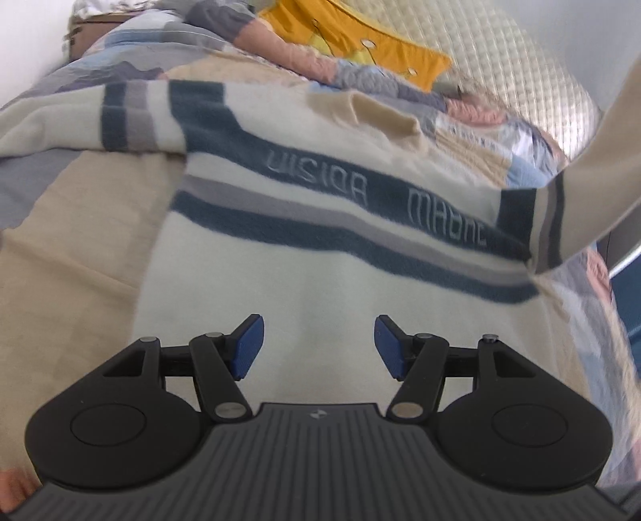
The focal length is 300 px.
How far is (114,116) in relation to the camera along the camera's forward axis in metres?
0.263

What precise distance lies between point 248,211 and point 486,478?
10.73 inches

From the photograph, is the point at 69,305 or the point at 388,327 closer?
the point at 388,327

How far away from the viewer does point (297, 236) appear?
275 millimetres

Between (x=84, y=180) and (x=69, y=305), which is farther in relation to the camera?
(x=84, y=180)

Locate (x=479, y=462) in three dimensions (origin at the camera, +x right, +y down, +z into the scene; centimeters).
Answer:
(2.9, 3.9, 3.9)

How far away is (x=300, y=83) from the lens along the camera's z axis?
0.585 metres

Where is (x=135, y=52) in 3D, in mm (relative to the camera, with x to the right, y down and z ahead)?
(-369, -394, 414)

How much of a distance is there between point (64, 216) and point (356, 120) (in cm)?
45.9

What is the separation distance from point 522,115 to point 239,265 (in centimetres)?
133.4

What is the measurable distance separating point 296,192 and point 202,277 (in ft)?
0.465

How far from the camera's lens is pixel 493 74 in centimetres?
89.3

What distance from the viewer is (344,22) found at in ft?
2.463

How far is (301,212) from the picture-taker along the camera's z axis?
29.6cm

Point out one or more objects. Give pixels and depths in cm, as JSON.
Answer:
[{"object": "striped sweater", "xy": [321, 249], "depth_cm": 27.2}, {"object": "bed", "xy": [72, 241], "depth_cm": 19.4}]

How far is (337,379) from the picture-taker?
0.204 meters

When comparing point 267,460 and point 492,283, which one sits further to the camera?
point 492,283

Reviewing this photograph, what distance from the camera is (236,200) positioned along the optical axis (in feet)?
0.922
